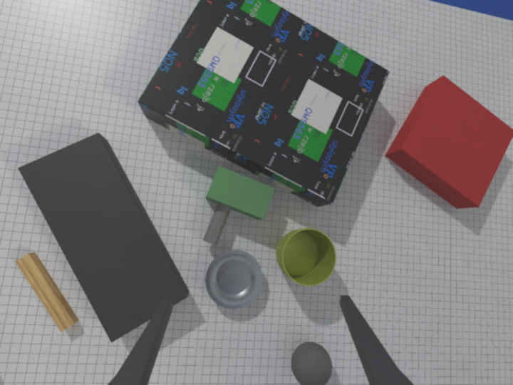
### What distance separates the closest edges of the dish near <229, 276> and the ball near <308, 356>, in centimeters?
6.9 centimetres

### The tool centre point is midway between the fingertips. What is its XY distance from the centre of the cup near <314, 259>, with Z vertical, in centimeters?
7.9 centimetres

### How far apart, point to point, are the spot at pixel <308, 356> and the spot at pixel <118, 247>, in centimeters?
21.8 centimetres

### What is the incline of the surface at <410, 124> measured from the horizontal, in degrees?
89 deg

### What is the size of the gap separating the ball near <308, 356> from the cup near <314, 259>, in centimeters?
6.5 centimetres

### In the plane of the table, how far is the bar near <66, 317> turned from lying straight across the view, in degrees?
56 deg

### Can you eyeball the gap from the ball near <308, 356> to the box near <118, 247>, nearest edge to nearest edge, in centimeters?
12.8 centimetres

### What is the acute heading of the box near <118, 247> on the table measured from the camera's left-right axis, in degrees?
61 deg

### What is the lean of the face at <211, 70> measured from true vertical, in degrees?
90 deg

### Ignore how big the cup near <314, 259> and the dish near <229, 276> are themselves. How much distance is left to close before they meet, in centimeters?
1.9 centimetres

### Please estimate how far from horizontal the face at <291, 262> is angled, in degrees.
0 deg

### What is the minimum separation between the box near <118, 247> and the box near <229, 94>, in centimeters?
4.8 centimetres

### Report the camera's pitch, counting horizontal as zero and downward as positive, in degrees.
78 deg

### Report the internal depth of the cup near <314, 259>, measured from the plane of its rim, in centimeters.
3.9 centimetres

